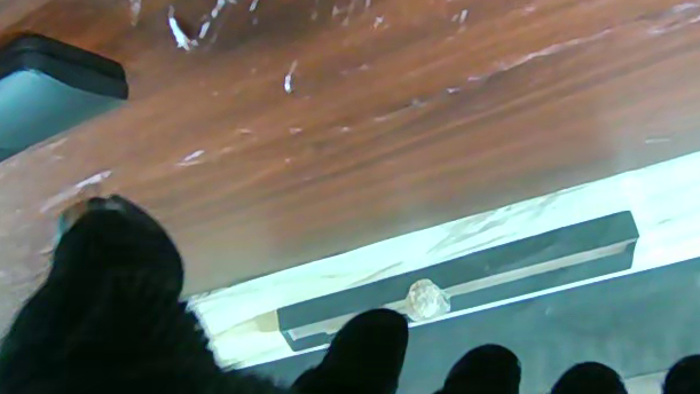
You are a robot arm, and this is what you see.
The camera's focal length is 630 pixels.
camera depth of the spot at pixel (190, 41) (centimetres) = 20.2
the spot at pixel (637, 318) distance from lens (centimetres) = 51.8
nearer item, the spot at pixel (375, 110) vs the spot at pixel (667, 356) = spot at pixel (375, 110)
